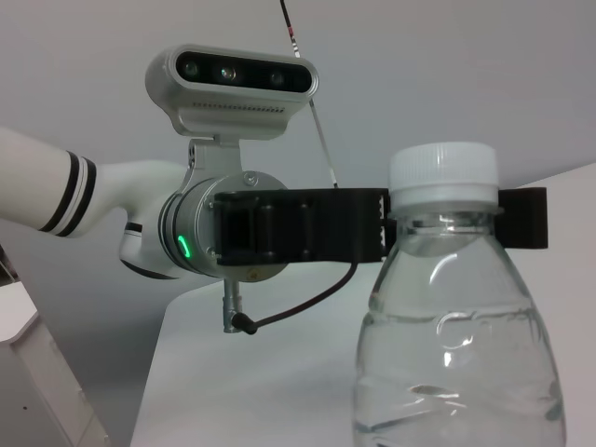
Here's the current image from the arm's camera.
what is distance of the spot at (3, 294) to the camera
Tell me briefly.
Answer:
Roughly 60.0 inches.
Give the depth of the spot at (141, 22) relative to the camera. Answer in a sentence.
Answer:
It's 23.8 inches away.
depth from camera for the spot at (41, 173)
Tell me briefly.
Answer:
Roughly 13.0 inches.
